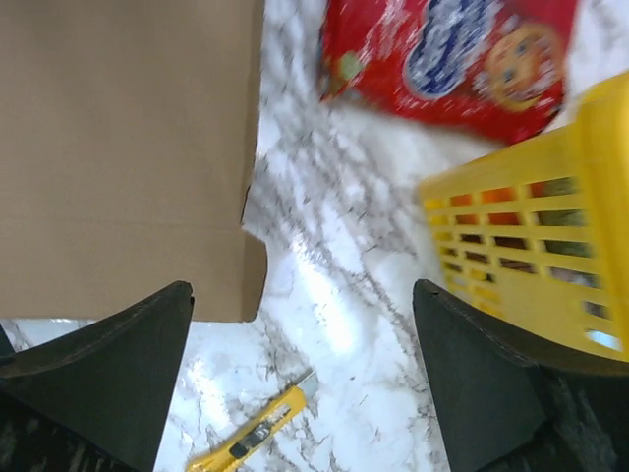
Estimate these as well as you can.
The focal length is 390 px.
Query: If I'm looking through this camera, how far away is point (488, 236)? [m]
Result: 0.256 m
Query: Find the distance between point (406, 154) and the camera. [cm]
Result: 36.6 cm
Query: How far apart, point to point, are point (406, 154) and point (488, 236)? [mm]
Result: 138 mm
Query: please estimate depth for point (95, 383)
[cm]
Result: 8.5 cm
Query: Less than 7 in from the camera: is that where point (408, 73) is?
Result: No
